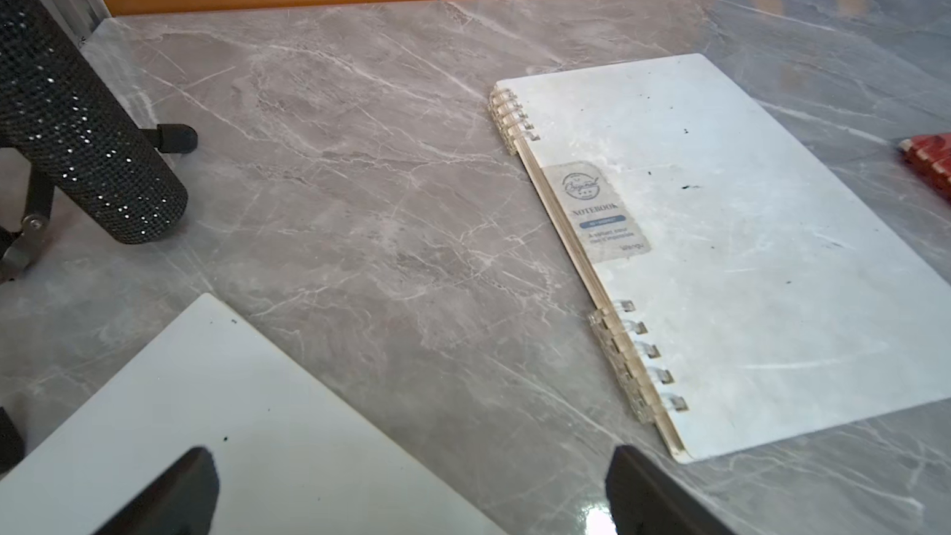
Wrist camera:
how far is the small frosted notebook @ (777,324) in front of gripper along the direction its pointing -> 8.1 centimeters
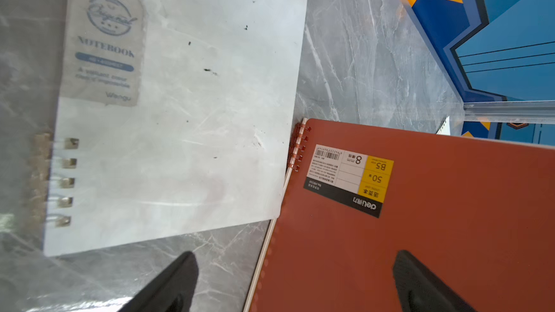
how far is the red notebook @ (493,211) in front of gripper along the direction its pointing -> 2.1 centimeters
